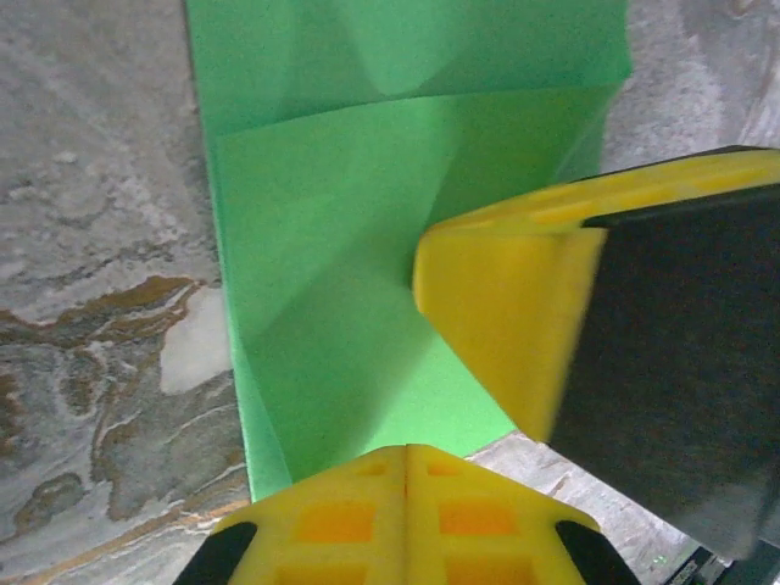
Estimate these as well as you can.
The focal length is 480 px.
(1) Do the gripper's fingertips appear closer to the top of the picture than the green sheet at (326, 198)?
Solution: No.
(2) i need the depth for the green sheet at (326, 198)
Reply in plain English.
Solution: Along the camera's viewing axis, the green sheet is 0.081 m out.
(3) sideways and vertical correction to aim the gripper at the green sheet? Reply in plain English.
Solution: To face the green sheet head-on, the hand should translate 0.013 m to the left and 0.051 m up.
